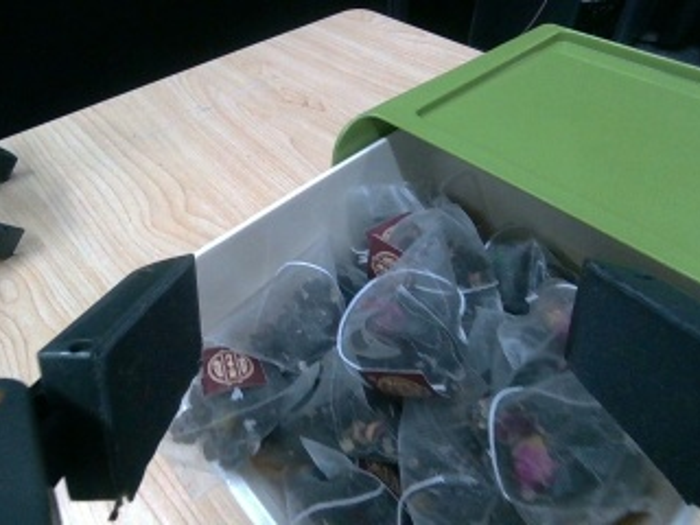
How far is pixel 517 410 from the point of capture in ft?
0.43

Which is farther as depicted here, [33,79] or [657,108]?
[33,79]

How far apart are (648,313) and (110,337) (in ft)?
0.27

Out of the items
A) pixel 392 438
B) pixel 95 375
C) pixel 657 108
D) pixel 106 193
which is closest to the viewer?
pixel 95 375

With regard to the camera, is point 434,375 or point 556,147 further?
point 556,147

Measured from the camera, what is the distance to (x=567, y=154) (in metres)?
0.16

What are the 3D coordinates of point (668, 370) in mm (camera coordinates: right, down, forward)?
(48, 16, 72)

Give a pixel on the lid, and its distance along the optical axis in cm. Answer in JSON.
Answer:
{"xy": [620, 154], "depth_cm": 16.3}

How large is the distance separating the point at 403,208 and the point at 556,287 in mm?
66

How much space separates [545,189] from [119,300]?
121 mm

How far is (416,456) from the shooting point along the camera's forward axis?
0.471ft

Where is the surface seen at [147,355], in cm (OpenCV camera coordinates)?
(-3.1, 1.4, 7.3)

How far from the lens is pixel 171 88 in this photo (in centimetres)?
45.8

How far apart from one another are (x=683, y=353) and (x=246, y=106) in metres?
0.42

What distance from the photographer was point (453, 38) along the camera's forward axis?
1.44m

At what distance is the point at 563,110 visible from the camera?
0.18m

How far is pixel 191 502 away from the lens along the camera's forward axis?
0.20 metres

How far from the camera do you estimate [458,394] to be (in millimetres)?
141
